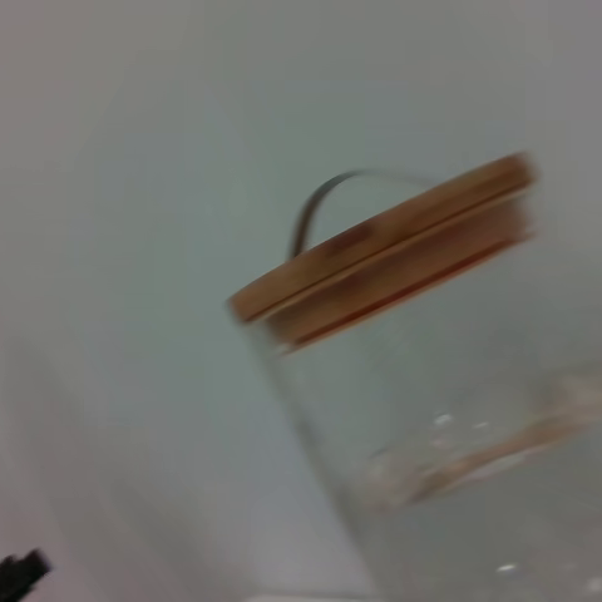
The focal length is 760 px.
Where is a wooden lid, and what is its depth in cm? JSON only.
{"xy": [444, 231], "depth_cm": 28.6}
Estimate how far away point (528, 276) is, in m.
0.341
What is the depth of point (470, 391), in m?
0.368
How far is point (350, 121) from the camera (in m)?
0.365
